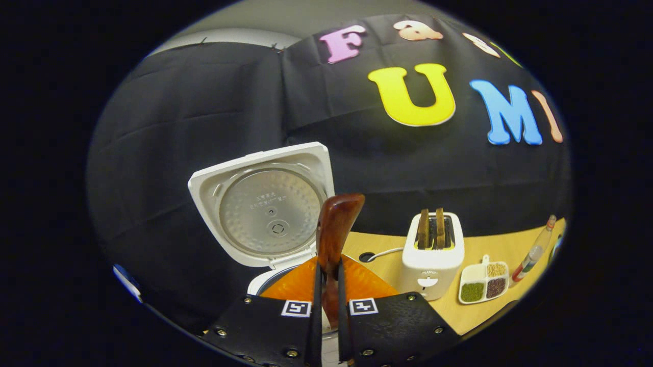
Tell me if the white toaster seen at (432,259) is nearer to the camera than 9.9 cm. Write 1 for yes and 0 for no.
0
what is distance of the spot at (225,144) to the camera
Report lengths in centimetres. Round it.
70
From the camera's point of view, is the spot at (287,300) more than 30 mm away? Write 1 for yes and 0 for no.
1
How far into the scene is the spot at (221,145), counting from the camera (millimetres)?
683
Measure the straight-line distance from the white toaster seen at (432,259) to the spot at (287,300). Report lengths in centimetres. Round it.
27
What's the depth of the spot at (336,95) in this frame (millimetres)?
701
